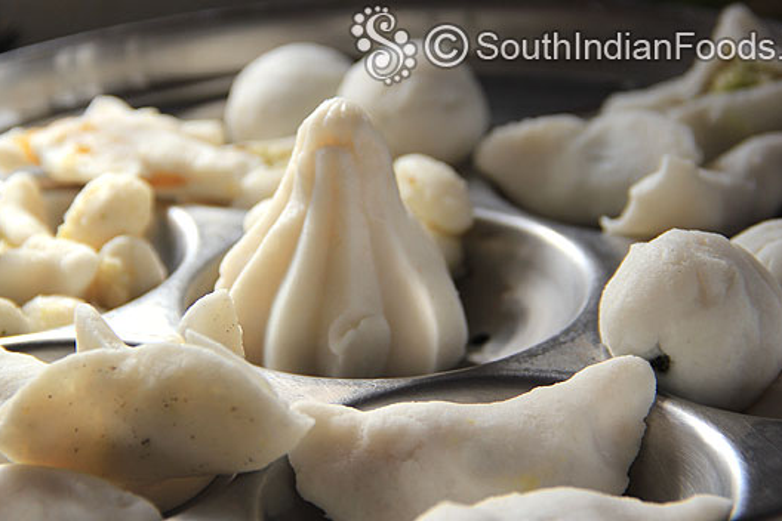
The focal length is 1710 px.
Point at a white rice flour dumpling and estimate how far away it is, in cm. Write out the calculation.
Location: (473, 446)
Edge pixels: (298, 478), (645, 416)
Apparent size = √((645 − 298)² + (478 − 416)²) = 352 px
Physical size ≈ 5.8 cm
Distance from the camera = focal length × physical size / apparent size = 1710 × 5.8 / 352 = 28.2 cm
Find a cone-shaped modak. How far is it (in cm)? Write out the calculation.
Location: (344, 264)
Edge pixels: (308, 116), (371, 376)
Apparent size = √((371 − 308)² + (376 − 116)²) = 268 px
Physical size ≈ 5.2 cm
Distance from the camera = focal length × physical size / apparent size = 1710 × 5.2 / 268 = 33.2 cm
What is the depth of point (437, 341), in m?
0.33
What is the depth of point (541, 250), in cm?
37.5
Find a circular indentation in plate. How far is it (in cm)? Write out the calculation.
Location: (502, 284)
Edge pixels: (188, 287), (594, 281)
Apparent size = √((594 − 188)² + (287 − 281)²) = 406 px
Physical size ≈ 8.9 cm
Distance from the camera = focal length × physical size / apparent size = 1710 × 8.9 / 406 = 37.5 cm
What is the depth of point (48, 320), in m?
0.34
